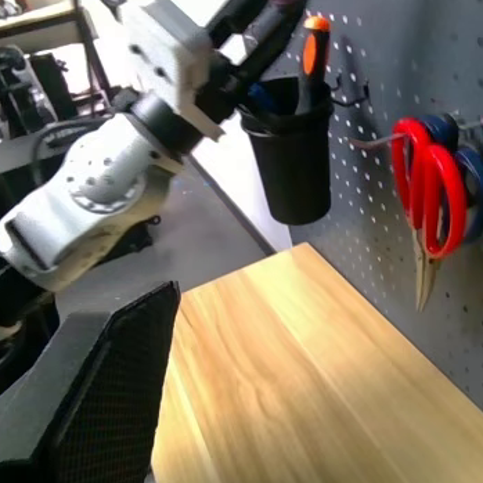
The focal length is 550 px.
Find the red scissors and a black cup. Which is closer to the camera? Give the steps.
Red scissors: at (425, 172), depth ≈ 33.0 cm
Black cup: at (289, 141), depth ≈ 44.4 cm
Depths: 33.0 < 44.4
Answer: red scissors
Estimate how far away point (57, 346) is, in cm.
7.2
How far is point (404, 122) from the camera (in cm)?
33.6
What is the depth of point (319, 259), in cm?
76.6
